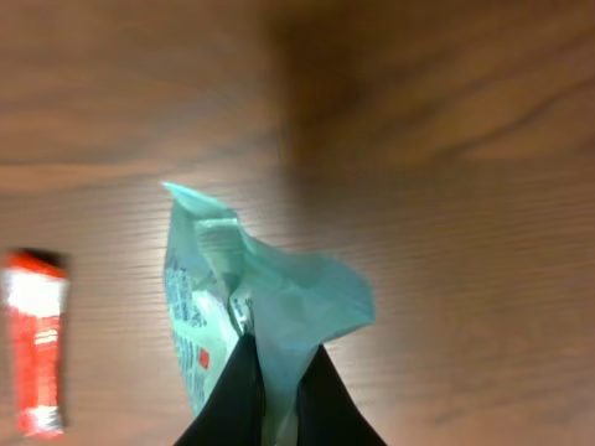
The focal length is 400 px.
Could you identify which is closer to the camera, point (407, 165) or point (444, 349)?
point (407, 165)

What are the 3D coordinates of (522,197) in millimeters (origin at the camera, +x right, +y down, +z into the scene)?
(108, -12, 199)

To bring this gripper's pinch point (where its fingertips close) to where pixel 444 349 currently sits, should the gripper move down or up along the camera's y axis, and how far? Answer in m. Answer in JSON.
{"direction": "down", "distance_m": 0.040}

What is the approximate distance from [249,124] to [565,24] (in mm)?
137

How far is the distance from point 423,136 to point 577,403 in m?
0.195

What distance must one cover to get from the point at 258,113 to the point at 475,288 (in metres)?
0.146

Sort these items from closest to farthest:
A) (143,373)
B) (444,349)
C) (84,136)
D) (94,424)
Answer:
(84,136) → (444,349) → (143,373) → (94,424)

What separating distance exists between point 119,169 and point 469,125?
0.171 meters

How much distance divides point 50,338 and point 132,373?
0.058 m

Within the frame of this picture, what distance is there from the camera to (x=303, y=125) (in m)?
0.189

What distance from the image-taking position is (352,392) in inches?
10.15

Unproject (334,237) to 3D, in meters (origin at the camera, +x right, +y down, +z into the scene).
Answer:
(0.019, 0.007, 0.213)

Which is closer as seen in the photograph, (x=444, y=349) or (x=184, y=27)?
(x=184, y=27)

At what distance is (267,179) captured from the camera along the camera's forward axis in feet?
0.658

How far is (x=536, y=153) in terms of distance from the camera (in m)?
0.190

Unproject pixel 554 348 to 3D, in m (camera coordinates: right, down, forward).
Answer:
(0.145, 0.071, 0.235)

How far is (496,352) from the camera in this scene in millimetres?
239

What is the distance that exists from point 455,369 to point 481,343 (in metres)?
0.024

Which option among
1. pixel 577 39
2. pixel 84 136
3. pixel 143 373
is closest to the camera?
pixel 577 39

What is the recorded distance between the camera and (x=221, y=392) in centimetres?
6.9

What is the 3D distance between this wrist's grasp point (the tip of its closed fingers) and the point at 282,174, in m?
0.120

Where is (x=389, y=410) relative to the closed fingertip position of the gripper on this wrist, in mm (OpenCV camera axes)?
(65, 87, 168)

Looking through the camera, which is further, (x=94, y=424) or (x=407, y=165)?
(x=94, y=424)

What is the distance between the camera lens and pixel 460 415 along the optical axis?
26.1cm

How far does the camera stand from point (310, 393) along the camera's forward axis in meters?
0.070

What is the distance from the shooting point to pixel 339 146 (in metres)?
0.193

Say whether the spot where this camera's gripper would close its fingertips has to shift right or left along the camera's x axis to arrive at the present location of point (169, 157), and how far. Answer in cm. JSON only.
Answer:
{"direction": "left", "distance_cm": 5.9}
